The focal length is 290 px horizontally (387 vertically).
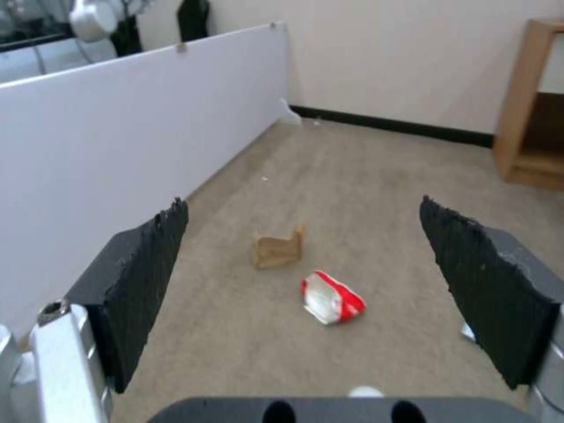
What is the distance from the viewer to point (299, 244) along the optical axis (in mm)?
845

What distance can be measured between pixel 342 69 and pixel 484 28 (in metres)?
0.655

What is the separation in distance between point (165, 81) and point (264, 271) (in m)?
0.559

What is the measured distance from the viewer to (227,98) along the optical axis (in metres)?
1.234

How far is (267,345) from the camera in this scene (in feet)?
2.175

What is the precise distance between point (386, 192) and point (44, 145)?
1077 millimetres

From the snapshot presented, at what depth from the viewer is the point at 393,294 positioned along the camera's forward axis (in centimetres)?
76.6

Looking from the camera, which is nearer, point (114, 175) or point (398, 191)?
point (114, 175)

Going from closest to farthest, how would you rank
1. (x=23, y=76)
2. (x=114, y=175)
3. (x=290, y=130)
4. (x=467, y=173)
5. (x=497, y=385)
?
(x=497, y=385) → (x=114, y=175) → (x=23, y=76) → (x=467, y=173) → (x=290, y=130)

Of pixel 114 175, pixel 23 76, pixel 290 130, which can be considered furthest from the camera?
pixel 290 130

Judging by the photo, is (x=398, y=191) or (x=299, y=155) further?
(x=299, y=155)

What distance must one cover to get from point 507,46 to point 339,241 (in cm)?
107.8

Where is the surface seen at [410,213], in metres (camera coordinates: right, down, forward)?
(0.460, 0.007, 1.032)

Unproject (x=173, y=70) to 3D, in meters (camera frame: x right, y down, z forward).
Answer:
(-0.364, -0.349, 0.945)

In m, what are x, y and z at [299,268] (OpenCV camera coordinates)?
(0.047, 0.127, 0.844)

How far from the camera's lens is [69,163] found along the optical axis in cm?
68.9

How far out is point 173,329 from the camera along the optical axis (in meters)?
0.693

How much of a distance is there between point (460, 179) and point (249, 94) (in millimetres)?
988

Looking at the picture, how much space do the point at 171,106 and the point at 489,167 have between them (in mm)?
1345

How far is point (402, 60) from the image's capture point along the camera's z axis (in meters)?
1.459

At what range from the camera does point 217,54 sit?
1135 mm

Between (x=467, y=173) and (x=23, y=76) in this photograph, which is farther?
(x=467, y=173)

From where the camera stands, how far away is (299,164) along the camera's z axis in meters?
1.329
